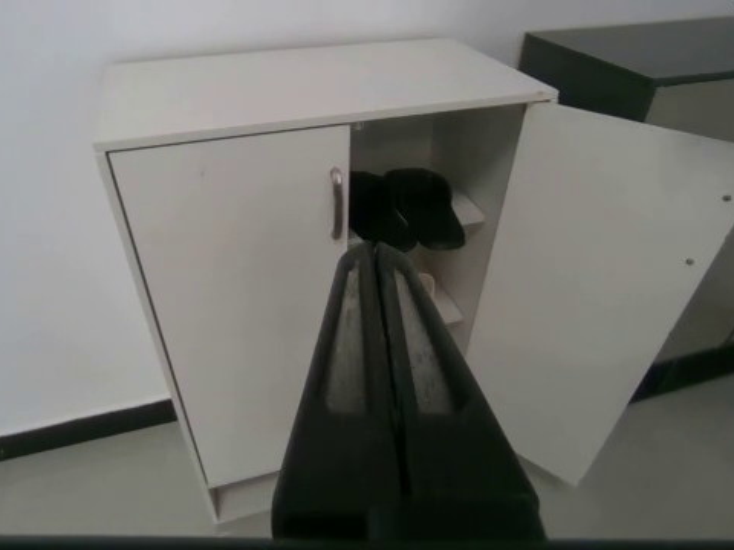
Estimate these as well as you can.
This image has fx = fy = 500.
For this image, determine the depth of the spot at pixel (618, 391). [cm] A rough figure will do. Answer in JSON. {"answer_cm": 77}
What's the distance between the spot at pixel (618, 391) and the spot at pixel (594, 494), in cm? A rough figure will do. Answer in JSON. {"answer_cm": 47}
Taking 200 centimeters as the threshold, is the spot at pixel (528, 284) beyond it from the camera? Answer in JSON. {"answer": false}
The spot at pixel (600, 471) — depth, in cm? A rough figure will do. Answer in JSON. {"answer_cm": 115}
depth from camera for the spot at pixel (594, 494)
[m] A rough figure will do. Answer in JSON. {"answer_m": 1.11}
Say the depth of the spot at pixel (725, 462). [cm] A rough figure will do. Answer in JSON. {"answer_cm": 123}
